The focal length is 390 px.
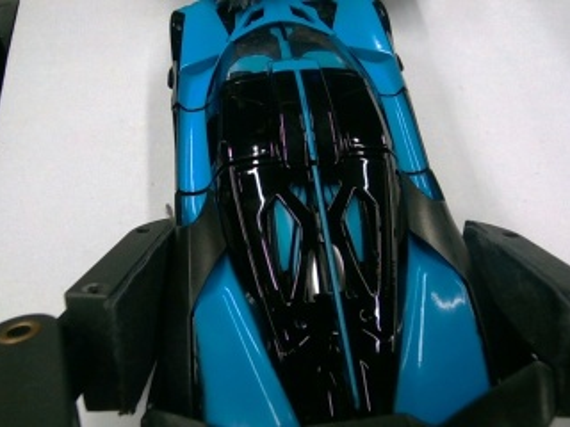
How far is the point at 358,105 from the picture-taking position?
0.274 ft

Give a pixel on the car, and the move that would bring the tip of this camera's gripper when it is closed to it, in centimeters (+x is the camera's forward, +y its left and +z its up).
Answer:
(305,205), offset (-3.7, 0.4, 0.8)

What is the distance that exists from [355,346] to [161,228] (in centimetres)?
4.6

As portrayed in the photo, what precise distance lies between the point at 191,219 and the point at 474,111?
0.351 feet

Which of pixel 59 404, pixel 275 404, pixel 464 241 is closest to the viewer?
pixel 59 404

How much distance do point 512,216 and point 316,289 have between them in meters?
0.078

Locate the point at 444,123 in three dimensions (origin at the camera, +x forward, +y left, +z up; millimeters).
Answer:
(131, -54, 30)

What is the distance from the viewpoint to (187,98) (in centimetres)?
9.3

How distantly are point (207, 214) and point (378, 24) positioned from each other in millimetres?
70

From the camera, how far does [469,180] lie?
121 mm

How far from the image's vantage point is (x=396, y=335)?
0.229 feet

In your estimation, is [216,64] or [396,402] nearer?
[396,402]

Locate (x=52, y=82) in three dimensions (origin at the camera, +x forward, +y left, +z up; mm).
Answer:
(137, 83, 47)

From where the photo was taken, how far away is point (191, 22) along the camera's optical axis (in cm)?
10.4

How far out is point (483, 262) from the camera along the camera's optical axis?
0.081 m

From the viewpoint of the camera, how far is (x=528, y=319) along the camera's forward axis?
69 mm

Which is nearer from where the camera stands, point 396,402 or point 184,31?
point 396,402

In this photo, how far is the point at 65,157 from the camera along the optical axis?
12.3cm
